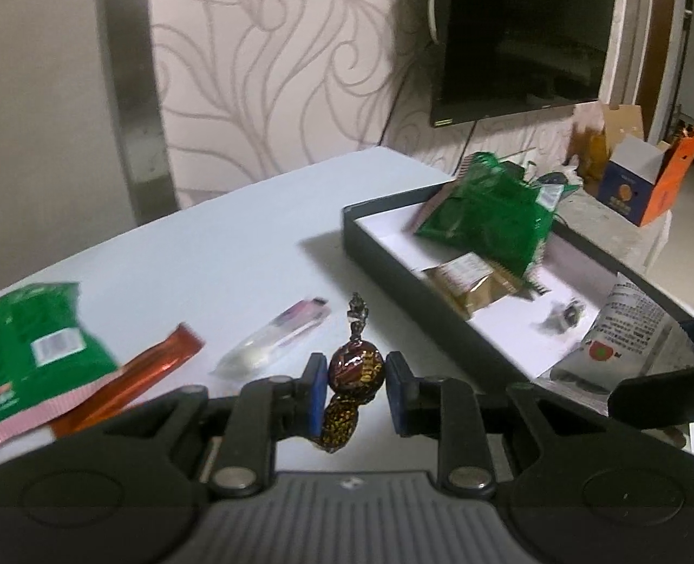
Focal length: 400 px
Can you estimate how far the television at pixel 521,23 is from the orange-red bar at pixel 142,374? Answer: 864 millimetres or so.
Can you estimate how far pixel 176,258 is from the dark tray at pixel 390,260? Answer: 191 millimetres or so.
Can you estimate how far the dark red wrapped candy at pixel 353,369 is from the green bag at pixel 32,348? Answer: 189 millimetres or so.
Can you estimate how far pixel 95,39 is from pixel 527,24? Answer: 787 millimetres or so.
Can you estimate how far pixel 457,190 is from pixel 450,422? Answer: 289 millimetres or so.
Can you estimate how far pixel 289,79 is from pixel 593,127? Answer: 1452 millimetres or so.
